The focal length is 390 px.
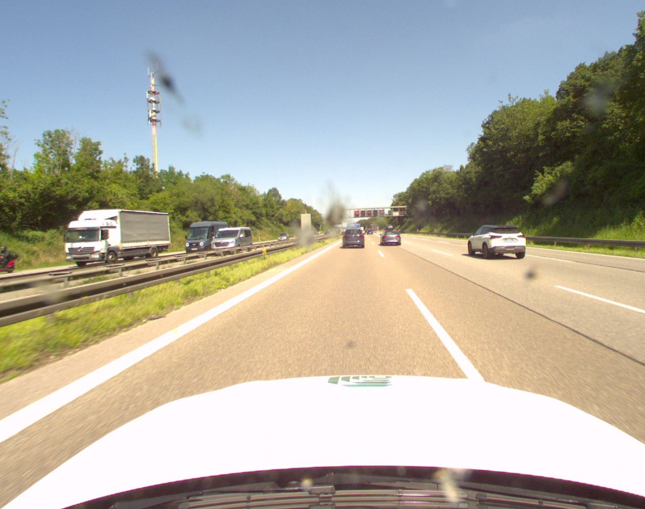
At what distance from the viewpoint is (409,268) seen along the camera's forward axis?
15.1 meters

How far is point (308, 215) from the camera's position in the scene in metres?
40.7

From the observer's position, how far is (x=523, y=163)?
48318 mm

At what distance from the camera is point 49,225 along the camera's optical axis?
138ft

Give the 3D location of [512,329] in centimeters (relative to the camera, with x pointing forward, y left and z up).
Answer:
(568, -282, -109)

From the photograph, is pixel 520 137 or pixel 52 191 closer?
pixel 52 191

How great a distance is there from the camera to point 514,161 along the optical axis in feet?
161

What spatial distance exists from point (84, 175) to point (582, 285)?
196ft

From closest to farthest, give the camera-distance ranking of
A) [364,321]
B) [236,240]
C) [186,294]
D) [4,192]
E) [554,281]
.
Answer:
[364,321] < [186,294] < [554,281] < [236,240] < [4,192]

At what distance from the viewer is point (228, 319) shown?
7054 millimetres

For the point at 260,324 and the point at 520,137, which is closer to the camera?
the point at 260,324

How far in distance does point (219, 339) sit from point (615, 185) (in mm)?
33683

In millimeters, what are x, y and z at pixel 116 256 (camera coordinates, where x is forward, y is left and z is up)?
(28823, 14203, -20)

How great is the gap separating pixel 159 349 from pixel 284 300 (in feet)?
11.7

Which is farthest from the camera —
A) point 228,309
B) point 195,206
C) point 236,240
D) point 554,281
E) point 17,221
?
point 195,206

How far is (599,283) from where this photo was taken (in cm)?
960

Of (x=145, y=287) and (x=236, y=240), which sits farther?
(x=236, y=240)

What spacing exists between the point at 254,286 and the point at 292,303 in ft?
9.73

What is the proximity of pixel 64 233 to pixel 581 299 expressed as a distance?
1833 inches

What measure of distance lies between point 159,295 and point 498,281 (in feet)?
28.4

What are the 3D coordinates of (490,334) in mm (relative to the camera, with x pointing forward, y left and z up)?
(5472, -2397, -1118)

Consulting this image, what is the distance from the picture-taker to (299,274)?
546 inches

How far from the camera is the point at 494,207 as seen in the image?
54.0 metres
